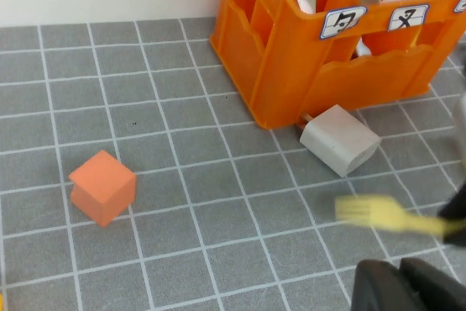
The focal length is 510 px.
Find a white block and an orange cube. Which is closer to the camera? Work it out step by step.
White block: at (334, 136), depth ≈ 45.3 cm
Orange cube: at (104, 183), depth ≈ 38.0 cm
Comparison: 38.0 < 45.3
Answer: orange cube
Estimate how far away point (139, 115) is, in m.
0.476
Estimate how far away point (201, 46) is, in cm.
54.6
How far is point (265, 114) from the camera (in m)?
0.474
